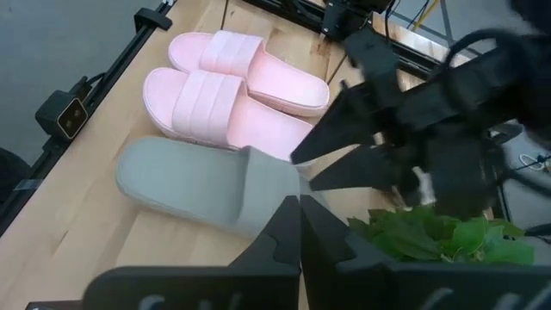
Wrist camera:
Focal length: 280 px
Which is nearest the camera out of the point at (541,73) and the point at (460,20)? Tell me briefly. Closer: the point at (541,73)
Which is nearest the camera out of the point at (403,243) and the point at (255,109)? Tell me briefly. Closer: the point at (403,243)
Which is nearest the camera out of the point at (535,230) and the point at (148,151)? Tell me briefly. Closer: the point at (148,151)
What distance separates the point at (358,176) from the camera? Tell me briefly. 10.5 in.
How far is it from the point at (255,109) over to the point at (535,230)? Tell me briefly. I get 86.4 in.
